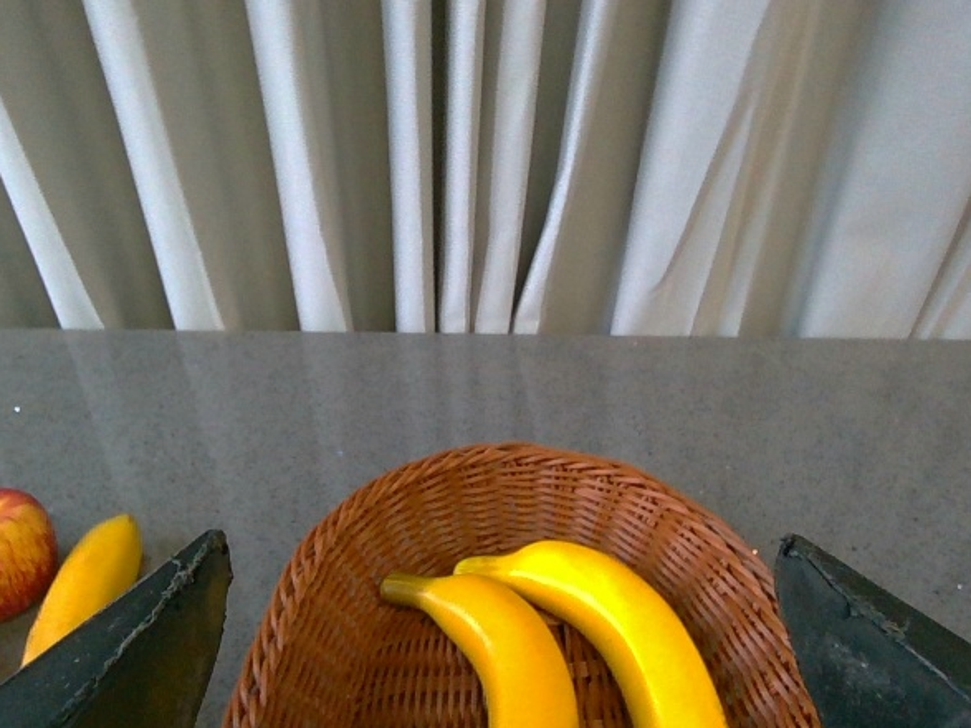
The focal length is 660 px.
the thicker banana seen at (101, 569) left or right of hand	left
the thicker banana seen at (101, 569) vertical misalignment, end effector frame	193 mm down
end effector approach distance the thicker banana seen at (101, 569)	193 mm
